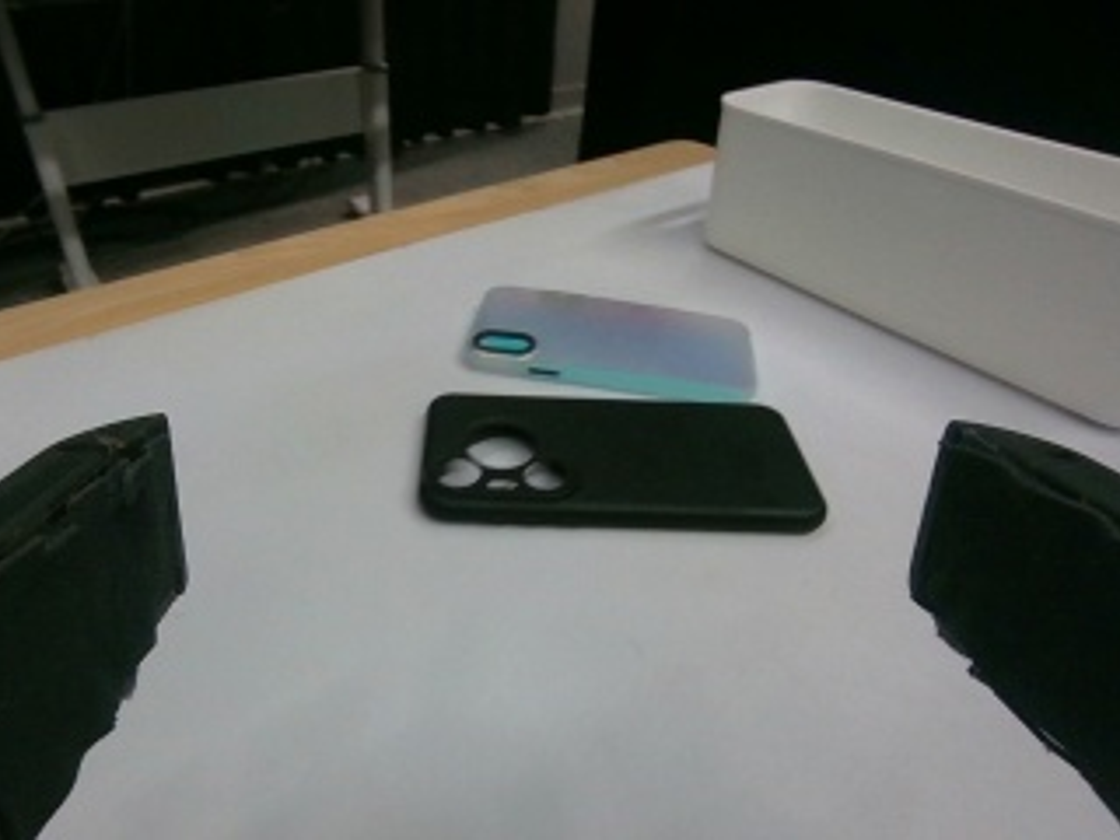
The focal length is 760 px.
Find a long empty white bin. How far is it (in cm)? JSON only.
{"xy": [964, 246], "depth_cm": 37.6}
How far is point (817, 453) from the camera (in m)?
0.343
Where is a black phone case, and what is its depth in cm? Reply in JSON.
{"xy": [617, 467], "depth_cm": 31.4}
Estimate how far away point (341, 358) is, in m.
0.392
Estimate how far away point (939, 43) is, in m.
1.024
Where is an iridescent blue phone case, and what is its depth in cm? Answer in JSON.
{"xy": [610, 344], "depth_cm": 38.9}
